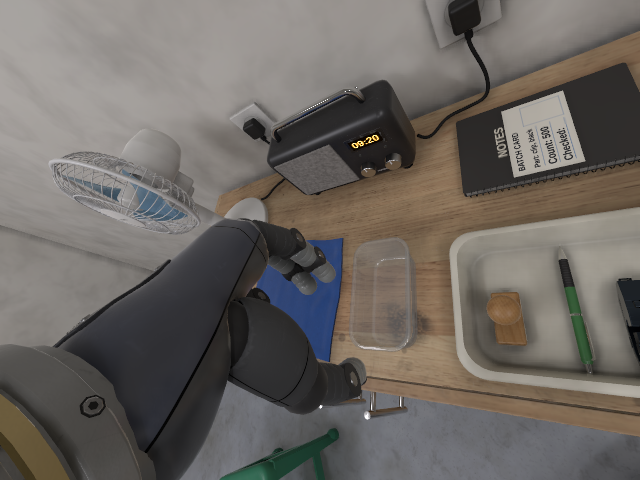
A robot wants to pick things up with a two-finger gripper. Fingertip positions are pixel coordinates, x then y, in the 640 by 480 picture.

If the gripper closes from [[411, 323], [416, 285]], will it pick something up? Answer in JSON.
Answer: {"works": false, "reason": "too_narrow"}

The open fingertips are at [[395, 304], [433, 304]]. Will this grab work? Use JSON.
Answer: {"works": true}

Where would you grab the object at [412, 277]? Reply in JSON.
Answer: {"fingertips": [[403, 300], [424, 301]]}

